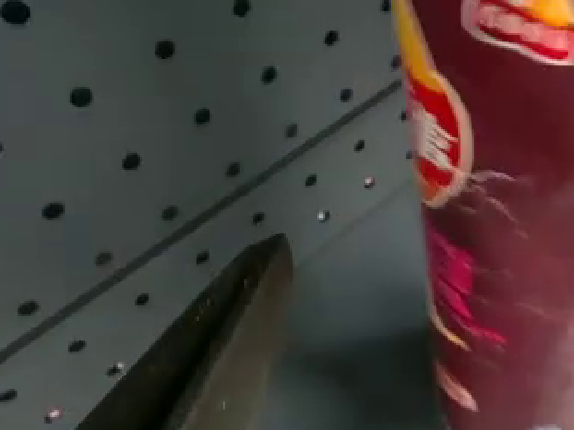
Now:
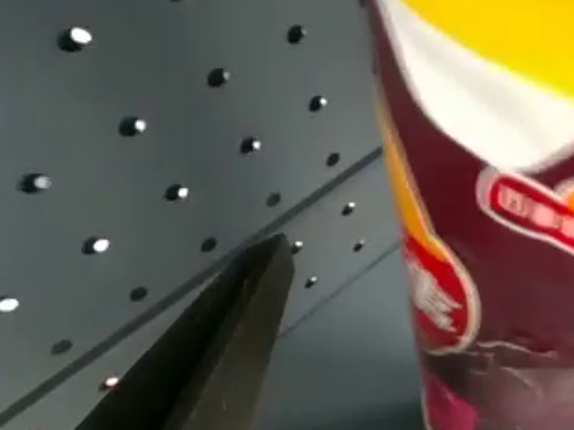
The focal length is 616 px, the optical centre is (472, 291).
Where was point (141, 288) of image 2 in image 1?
[172, 207]
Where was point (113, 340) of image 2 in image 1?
[148, 256]
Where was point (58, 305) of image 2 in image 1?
[97, 219]
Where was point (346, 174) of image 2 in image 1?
[358, 110]
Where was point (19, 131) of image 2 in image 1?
[65, 47]
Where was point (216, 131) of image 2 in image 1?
[240, 59]
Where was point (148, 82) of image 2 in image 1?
[179, 6]
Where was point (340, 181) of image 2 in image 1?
[353, 116]
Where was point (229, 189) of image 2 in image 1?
[252, 117]
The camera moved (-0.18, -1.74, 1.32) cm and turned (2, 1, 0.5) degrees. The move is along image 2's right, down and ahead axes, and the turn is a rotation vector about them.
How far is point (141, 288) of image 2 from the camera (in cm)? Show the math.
Match in image 1: (172, 207)
Lens distortion: small
With the camera's turn undone = (172, 207) rotated by (-2, -1, -0.5) degrees = (159, 231)
Disparity in y = 231 − 288 = -57 px
Pixels from centre = 231 − 291 = -60 px
Depth = (focal length × move down − pixels from centre × move ahead) ÷ disparity = (616 × (-1.74) − (-60) × 1.32) ÷ (-57) = (-1071.84 − (-79.2)) ÷ (-57) = -992.64 ÷ (-57) = 17.4 cm
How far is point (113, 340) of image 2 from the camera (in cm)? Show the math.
Match in image 1: (148, 256)
Lens distortion: small
With the camera's turn undone = (148, 256) rotated by (-2, -1, -0.5) degrees = (134, 280)
Disparity in y = 280 − 340 = -60 px
Pixels from centre = 280 − 291 = -11 px
Depth = (focal length × move down − pixels from centre × move ahead) ÷ disparity = (616 × (-1.74) − (-11) × 1.32) ÷ (-60) = (-1071.84 − (-14.52)) ÷ (-60) = -1057.32 ÷ (-60) = 17.6 cm
